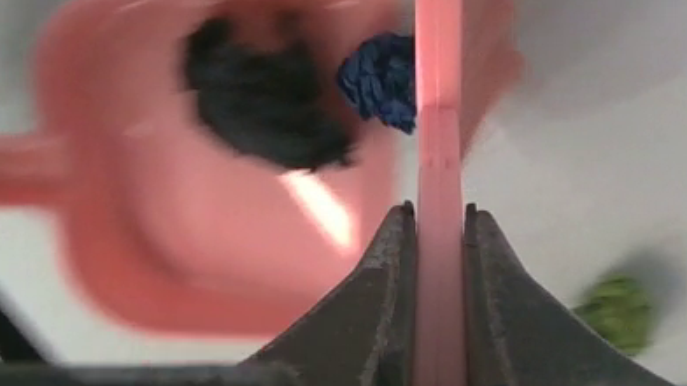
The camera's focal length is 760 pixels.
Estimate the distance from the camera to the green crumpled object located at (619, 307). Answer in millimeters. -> 279
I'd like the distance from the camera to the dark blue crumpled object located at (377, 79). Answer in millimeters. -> 255
